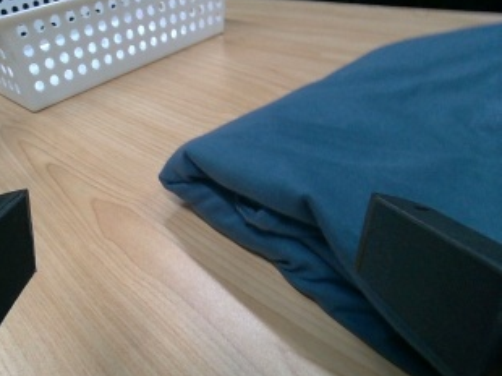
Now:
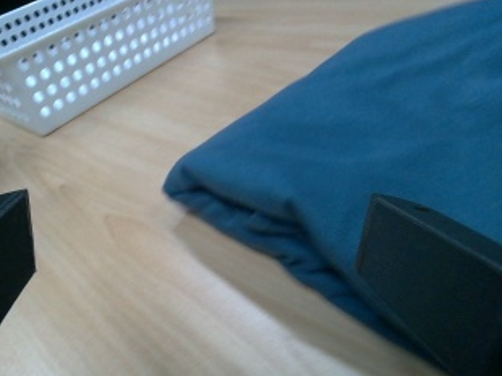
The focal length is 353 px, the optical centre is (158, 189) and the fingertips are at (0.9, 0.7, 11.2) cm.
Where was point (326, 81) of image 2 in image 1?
[341, 87]
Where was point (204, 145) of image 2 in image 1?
[211, 133]
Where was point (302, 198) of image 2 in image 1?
[317, 197]
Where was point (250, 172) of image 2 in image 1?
[260, 165]
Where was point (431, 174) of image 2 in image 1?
[454, 189]
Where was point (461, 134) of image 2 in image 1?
[485, 153]
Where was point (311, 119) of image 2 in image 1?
[326, 120]
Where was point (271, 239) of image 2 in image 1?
[273, 241]
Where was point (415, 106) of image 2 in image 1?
[436, 120]
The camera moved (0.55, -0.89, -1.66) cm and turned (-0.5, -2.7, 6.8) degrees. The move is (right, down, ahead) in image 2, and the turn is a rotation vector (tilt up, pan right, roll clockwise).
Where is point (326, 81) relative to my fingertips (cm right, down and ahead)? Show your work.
Same point in image 1: (341, 87)
Lens distortion: small
With the camera's turn undone = (341, 87) rotated by (0.5, 2.7, -6.8) degrees = (349, 58)
Parallax in x = 349 - 326 = 23 px
Pixels from centre = 349 - 158 = 191 px
Depth = (focal length * move right - pixels from centre * move ahead) / parallax = (353 * 0.55 - 191 * (-1.66)) / 23 = (194.15 - (-317.06)) / 23 = 511.21 / 23 = 22.2 cm
Right of the camera = (x - centre x) * depth / focal length = (326 - 158) * 22.2 / 353 = 10.6 cm
Down from the camera = (y - centre y) * depth / focal length = (81 - 189) * 22.2 / 353 = -6.8 cm
Offset = (right, down, depth) - fingertips = (10.6, -6.8, 22.2) - (0.9, 0.7, 11.2) = (9.7, -7.5, 11.0) cm
Between the fingers? no
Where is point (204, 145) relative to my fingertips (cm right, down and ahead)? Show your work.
Same point in image 1: (211, 133)
Lens distortion: small
With the camera's turn undone = (211, 133) rotated by (0.5, 2.7, -6.8) degrees = (221, 122)
Parallax in y = 122 - 145 = -23 px
Pixels from centre = 122 - 189 = -67 px
Depth = (focal length * move down - pixels from centre * move ahead) / parallax = (353 * (-0.89) - (-67) * (-1.66)) / (-23) = (-314.17 - 111.22) / (-23) = -425.39 / (-23) = 18.5 cm
Right of the camera = (x - centre x) * depth / focal length = (204 - 158) * 18.5 / 353 = 2.4 cm
Down from the camera = (y - centre y) * depth / focal length = (145 - 189) * 18.5 / 353 = -2.3 cm
Offset = (right, down, depth) - fingertips = (2.4, -2.3, 18.5) - (0.9, 0.7, 11.2) = (1.5, -3.0, 7.3) cm
Between the fingers? no
